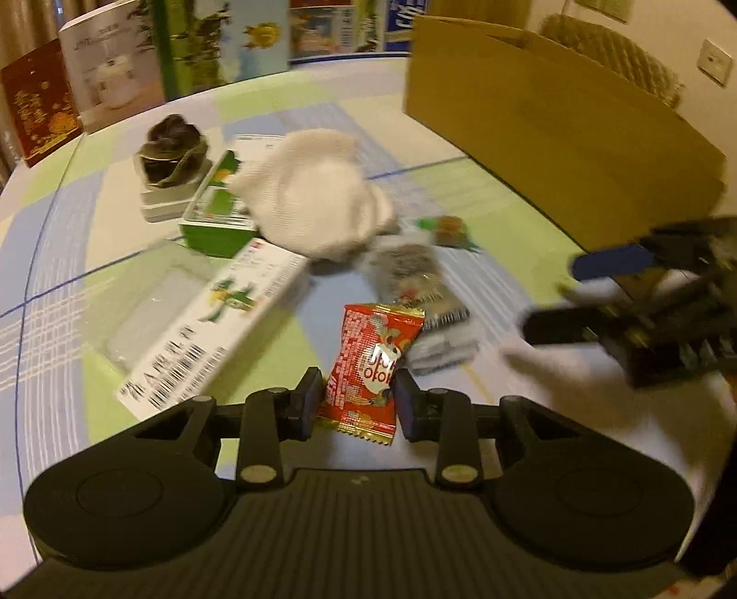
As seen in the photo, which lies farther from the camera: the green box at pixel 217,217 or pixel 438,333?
The green box at pixel 217,217
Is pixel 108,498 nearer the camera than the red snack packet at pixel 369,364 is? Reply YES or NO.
YES
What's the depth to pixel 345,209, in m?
Roughly 0.199 metres
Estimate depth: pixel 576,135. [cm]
Roughly 20.4 centimetres
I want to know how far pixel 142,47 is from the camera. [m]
Roughly 0.304 metres
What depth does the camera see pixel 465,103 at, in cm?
Roughly 28.7 centimetres
